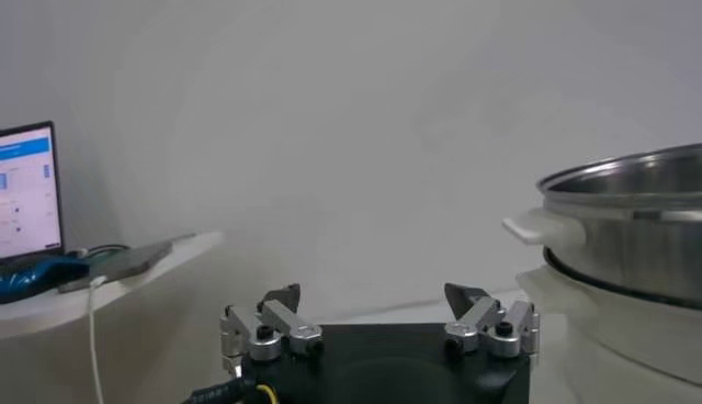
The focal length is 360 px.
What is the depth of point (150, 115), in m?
0.713
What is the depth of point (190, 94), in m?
0.696
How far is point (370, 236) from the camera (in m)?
0.683
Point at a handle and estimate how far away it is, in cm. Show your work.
Position in the image: (542, 227)
Edge pixels: (502, 221), (585, 233)
Apparent size = sqrt((585 - 502)^2 + (233 - 221)^2) = 84 px
Physical size ≈ 7.6 cm
Distance from the camera = focal length * physical size / apparent size = 360 * 7.6 / 84 = 32.6 cm
